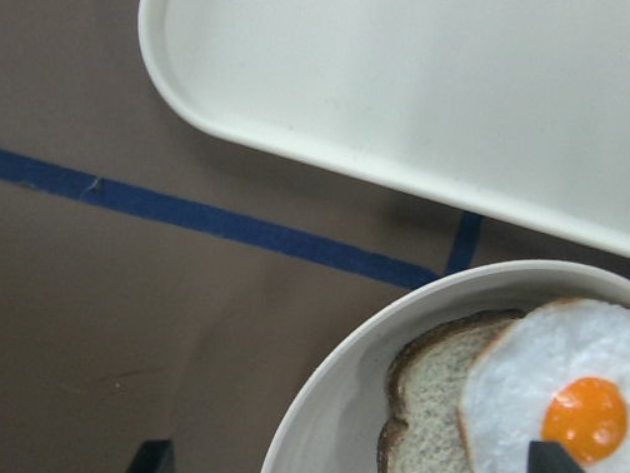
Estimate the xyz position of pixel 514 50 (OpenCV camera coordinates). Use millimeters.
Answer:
(75, -70, 222)

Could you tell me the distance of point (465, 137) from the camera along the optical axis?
0.223 m

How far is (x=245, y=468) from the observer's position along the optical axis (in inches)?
8.93

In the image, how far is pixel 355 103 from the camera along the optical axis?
212 mm

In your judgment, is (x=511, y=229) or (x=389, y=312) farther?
(x=511, y=229)

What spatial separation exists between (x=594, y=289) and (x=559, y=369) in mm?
34

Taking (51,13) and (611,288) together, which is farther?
(611,288)

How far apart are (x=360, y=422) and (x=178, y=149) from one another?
125 millimetres

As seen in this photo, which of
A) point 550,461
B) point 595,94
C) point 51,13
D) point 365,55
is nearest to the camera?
point 550,461

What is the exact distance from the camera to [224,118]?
20.2 cm

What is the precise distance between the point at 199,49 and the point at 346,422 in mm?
148

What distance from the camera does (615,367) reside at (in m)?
0.222

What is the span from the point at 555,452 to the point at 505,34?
0.152m

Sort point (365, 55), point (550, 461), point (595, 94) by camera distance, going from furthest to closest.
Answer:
point (595, 94), point (365, 55), point (550, 461)

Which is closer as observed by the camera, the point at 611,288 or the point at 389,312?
the point at 389,312

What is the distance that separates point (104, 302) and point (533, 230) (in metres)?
0.169

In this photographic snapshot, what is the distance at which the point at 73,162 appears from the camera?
0.197 metres

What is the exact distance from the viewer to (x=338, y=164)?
0.205m

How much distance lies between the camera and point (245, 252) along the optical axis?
8.43 inches

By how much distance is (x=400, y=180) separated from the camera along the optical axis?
0.699 ft

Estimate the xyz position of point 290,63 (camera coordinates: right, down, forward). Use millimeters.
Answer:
(-9, -61, 206)

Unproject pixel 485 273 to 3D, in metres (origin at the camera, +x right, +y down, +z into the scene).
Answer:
(0.059, 0.013, 0.203)

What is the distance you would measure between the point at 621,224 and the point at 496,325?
7.3 cm
